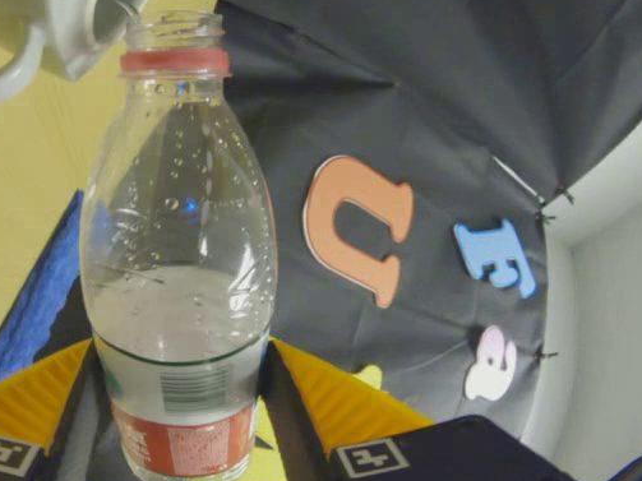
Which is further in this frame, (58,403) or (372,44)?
(372,44)

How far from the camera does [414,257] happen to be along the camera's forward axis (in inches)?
39.01

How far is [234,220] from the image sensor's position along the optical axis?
4.06 inches

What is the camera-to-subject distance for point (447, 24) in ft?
2.821

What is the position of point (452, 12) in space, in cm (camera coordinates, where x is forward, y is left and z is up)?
(84.3, -38.1, 60.0)

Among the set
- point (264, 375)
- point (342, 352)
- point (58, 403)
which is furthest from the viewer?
point (342, 352)

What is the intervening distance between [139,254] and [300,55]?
40.75 inches

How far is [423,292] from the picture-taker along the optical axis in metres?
0.977

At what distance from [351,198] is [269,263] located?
2.625 feet

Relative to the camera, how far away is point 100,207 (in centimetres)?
9.5

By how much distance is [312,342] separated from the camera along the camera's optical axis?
0.757m

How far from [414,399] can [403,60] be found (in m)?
0.970

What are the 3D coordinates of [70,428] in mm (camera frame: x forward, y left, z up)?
(79, 56, -58)

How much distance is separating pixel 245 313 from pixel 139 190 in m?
0.048

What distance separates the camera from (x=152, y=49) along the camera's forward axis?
88 mm

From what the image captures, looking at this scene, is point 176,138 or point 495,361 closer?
point 176,138

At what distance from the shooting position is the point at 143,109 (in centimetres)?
9.3

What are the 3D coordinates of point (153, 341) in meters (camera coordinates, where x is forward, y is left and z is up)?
(0.103, 0.043, -0.033)

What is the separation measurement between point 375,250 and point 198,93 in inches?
32.95

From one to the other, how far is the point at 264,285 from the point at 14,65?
10.5 cm

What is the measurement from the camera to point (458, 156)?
1.263 meters

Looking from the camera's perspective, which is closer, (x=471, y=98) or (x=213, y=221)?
(x=213, y=221)

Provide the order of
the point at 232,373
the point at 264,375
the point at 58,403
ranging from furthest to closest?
the point at 264,375 > the point at 232,373 > the point at 58,403
